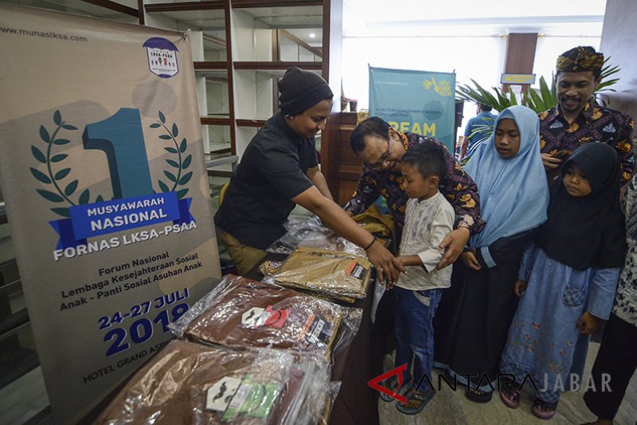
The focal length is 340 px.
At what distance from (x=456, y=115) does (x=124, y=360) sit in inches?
130

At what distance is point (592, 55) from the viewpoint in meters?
1.53

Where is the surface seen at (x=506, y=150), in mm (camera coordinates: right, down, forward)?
(803, -266, 1447)

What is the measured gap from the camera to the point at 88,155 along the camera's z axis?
118 cm

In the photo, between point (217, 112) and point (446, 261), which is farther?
point (217, 112)

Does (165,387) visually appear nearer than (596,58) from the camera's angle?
Yes

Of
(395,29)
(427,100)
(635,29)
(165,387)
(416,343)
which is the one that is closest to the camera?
(165,387)

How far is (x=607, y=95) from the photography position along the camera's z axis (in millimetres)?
2641

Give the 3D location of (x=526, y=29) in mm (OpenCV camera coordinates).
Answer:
(3759, -3292, 6098)

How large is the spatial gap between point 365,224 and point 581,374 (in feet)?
4.03

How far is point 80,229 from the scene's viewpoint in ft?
3.85

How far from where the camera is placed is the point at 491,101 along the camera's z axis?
2.20m

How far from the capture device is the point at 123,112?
1236mm

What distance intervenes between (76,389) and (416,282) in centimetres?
134

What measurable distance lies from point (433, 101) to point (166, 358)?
114 inches

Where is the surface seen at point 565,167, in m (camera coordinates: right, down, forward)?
(0.98, -0.18, 1.34)

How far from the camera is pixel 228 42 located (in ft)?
7.92

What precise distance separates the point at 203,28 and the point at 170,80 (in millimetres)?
1815

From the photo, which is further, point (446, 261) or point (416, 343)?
point (416, 343)

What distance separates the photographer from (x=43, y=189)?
109 cm

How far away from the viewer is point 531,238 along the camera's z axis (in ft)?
4.84

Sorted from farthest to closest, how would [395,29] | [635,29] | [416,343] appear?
[395,29], [635,29], [416,343]

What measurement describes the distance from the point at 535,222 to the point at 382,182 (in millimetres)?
658
